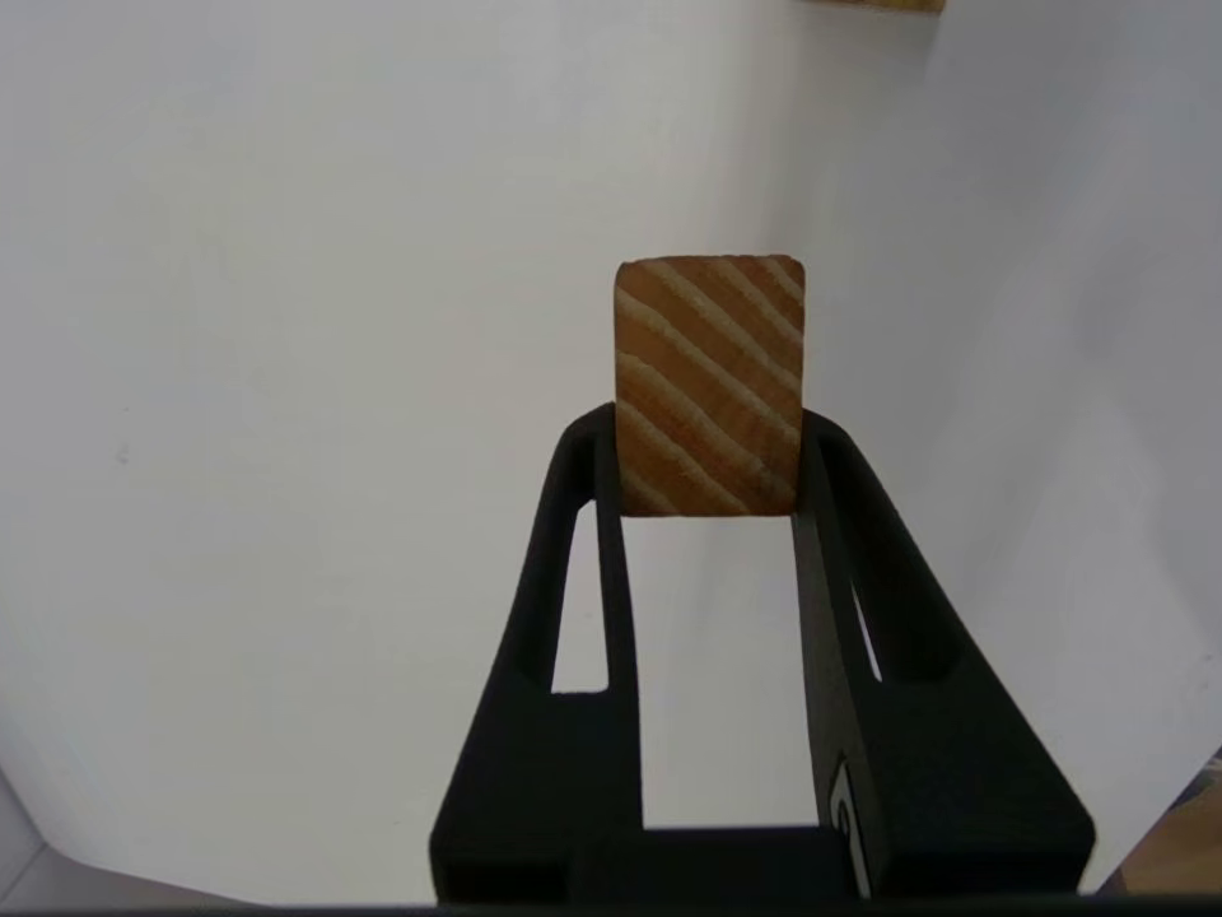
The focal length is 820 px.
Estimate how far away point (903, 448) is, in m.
0.264
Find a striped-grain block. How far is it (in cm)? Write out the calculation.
Pixel: (708, 310)
Edges: (709, 256), (709, 515)
Size in pixels = 515 - 256 = 259 px
True size ≈ 3.4 cm
Distance from the camera = focal length * true size / size in pixels = 820 * 3.4 / 259 = 10.8 cm
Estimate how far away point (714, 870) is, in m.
0.061
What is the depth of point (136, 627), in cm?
38.9
